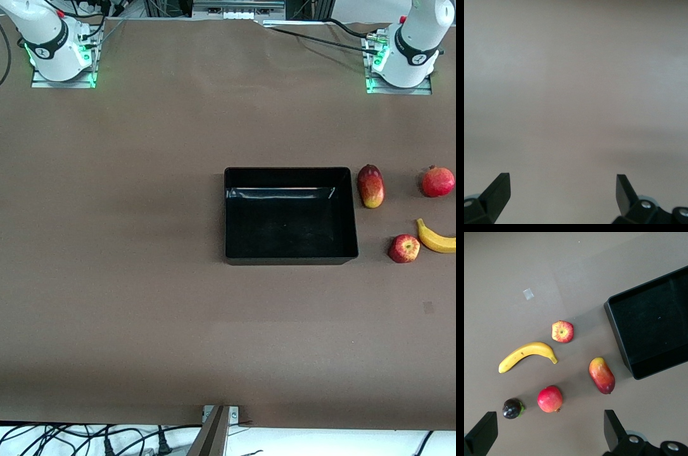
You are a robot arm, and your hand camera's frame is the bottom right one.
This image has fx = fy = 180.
[request] To pick up the apple at (563, 331), how wide is it across?
1) 1.8 centimetres
2) 6.1 centimetres
3) 3.4 centimetres
[reply] 2) 6.1 centimetres
[request] If I'm looking through this camera, how far away is the apple at (563, 331)?
1) 113.1 centimetres
2) 51.6 centimetres
[reply] 2) 51.6 centimetres
